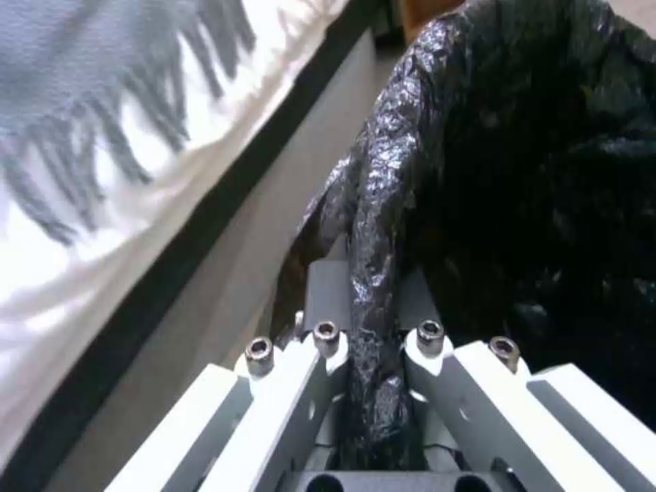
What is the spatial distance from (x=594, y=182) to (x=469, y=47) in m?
0.105

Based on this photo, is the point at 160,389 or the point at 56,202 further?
the point at 160,389

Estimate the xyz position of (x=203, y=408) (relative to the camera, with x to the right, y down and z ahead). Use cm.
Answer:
(-3.0, 2.8, 7.8)

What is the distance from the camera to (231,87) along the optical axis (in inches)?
21.39

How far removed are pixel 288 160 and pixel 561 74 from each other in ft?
2.187

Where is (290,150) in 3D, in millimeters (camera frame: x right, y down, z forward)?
(-95, -176, 797)

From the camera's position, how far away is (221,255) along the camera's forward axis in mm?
633

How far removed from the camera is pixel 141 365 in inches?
19.23

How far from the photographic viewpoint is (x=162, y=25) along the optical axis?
1.469ft

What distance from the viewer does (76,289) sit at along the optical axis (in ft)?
1.159

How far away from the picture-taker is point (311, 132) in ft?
2.872

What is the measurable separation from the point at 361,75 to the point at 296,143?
18.78 inches

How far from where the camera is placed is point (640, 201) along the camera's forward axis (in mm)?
172

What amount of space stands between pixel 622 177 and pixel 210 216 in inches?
21.11

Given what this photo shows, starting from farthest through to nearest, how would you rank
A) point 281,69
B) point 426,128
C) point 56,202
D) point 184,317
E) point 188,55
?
1. point 281,69
2. point 184,317
3. point 188,55
4. point 56,202
5. point 426,128

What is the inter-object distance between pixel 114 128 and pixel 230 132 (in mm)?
187

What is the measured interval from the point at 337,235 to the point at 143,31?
0.426 meters

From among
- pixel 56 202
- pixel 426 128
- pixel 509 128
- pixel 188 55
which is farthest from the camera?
pixel 188 55

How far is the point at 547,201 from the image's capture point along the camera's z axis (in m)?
0.197

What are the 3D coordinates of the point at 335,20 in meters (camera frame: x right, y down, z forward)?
(0.016, -0.522, 1.013)

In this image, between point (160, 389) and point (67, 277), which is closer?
point (67, 277)

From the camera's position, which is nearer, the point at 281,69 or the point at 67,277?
the point at 67,277

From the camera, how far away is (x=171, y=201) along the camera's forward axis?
0.455m
